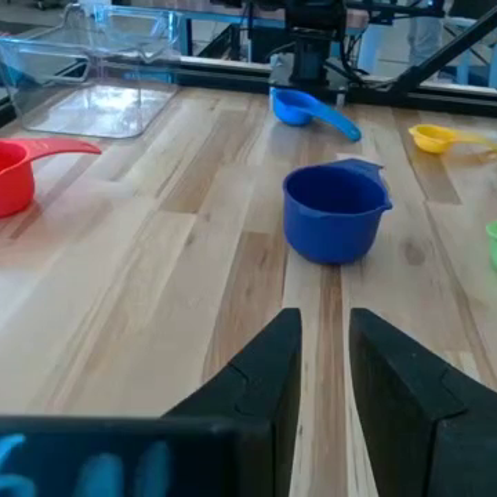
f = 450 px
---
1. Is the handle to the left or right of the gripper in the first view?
left
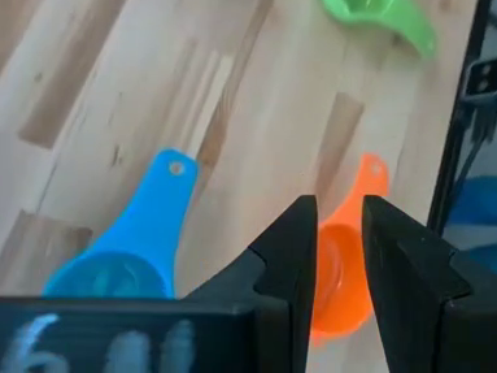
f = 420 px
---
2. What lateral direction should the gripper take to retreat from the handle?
left
